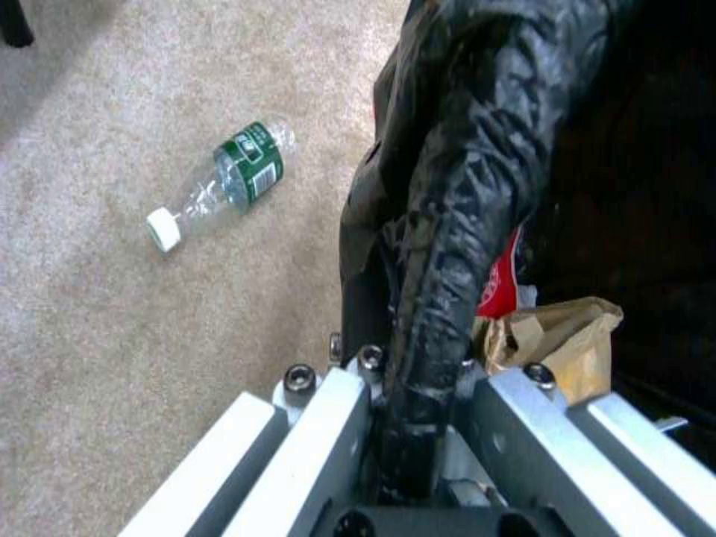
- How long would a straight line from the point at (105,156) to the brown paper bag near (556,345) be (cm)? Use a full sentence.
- The point at (105,156) and the brown paper bag near (556,345) sit about 45.9 centimeters from each other.
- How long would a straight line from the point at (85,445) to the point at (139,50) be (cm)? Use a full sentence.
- The point at (85,445) and the point at (139,50) sit about 36.4 centimeters from each other.
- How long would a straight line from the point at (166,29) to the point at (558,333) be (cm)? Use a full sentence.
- The point at (166,29) and the point at (558,333) sit about 54.3 centimeters from each other.
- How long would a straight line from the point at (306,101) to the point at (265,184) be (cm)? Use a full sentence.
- The point at (306,101) and the point at (265,184) sit about 16.5 centimeters from each other.
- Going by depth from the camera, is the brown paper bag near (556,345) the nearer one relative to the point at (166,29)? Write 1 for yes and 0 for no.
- 1
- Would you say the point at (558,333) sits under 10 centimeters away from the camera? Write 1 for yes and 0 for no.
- 0
